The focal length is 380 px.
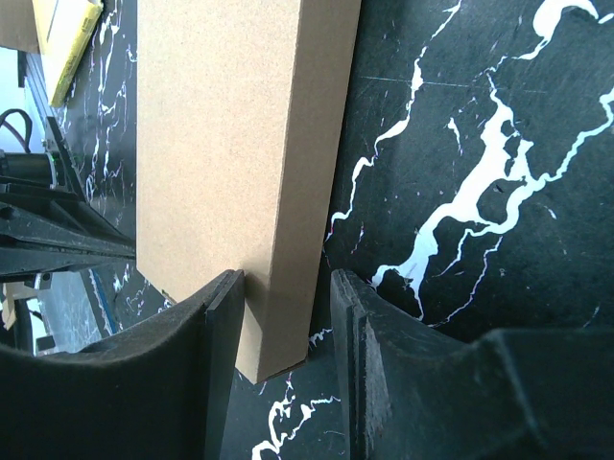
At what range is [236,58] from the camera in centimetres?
14.0

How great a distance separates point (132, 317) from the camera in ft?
1.196

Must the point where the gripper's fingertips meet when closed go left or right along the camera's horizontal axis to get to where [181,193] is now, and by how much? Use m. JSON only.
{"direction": "left", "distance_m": 0.053}

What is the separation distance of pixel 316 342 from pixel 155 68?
15.7 cm

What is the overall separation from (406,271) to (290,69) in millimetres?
78

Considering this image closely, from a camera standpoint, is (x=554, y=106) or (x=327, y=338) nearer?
(x=554, y=106)

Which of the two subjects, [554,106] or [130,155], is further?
[130,155]

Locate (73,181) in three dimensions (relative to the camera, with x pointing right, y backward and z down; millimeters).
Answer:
(-297, -474, -66)

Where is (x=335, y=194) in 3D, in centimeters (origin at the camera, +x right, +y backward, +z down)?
(1.1, -15.3, -1.6)

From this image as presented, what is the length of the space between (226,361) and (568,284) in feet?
0.336

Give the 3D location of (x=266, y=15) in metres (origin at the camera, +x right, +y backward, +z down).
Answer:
(-0.014, -0.127, -0.074)

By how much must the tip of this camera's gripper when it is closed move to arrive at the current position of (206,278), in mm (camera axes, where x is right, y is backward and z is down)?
(-38, -24, 4)

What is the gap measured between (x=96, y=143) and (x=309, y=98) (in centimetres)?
34.7

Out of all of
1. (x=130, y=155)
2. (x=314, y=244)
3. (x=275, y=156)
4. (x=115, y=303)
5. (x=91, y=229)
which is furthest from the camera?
(x=115, y=303)

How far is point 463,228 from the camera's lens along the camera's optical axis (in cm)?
11.5

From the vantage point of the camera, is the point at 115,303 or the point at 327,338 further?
the point at 115,303

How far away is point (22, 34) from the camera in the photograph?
53.9 centimetres

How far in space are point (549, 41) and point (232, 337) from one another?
0.423 ft

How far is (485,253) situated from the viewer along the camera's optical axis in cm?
11.1

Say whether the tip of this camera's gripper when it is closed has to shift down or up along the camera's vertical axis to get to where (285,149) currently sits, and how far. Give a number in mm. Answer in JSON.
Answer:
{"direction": "up", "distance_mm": 45}

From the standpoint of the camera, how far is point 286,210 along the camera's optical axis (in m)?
0.136

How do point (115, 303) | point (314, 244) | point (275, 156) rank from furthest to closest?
point (115, 303) > point (314, 244) > point (275, 156)

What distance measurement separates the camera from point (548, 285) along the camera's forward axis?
100mm

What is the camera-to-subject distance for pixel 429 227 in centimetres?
12.4

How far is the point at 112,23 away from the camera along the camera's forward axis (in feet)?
1.039

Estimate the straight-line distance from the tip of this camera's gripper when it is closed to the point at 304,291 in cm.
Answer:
1.2

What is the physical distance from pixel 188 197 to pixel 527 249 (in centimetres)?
14.0
